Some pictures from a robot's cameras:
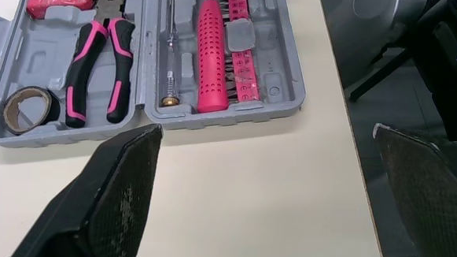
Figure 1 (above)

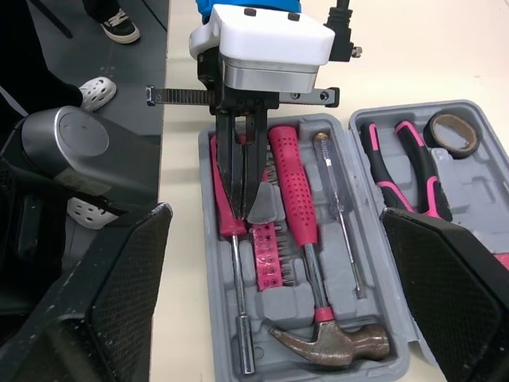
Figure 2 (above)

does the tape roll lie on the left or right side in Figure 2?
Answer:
Right.
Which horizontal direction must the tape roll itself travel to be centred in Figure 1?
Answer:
Right.
